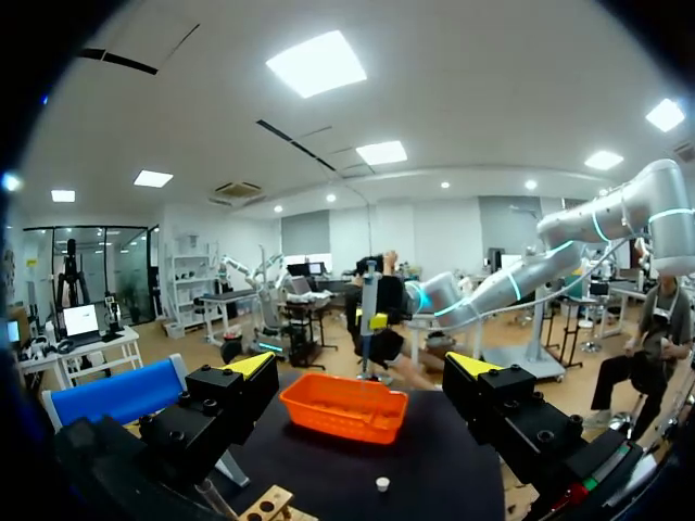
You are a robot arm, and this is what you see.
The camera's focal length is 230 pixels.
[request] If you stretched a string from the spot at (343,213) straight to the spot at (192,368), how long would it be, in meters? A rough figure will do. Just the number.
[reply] 4.81
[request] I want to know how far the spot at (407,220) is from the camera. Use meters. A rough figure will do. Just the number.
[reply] 5.07
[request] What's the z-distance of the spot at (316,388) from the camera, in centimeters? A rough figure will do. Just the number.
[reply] 60
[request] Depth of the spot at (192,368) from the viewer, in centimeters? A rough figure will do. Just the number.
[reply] 205
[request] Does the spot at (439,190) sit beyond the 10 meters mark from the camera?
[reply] No.
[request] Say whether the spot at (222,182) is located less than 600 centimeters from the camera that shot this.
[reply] Yes.
